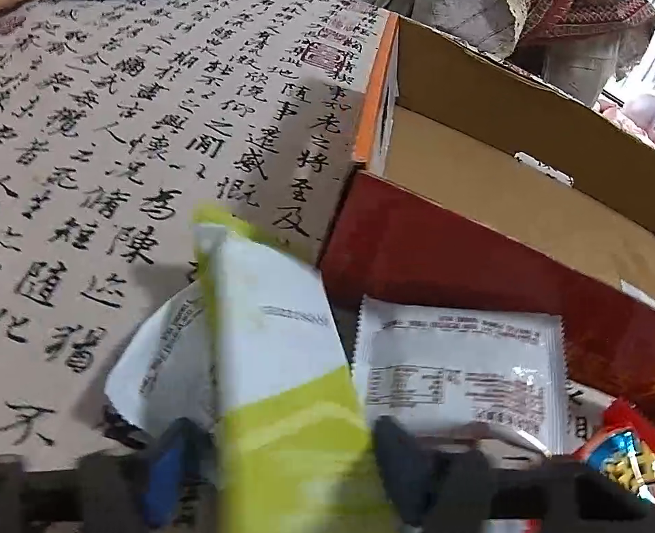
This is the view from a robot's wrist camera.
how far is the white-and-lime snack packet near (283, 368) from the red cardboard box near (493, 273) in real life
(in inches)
3.7 inches.
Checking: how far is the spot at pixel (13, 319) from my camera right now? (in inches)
6.7 inches.
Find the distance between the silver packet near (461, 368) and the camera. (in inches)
7.2 inches.
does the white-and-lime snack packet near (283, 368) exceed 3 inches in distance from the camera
Yep.
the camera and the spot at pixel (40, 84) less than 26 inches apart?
Yep.
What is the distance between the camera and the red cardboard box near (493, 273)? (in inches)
7.5 inches.
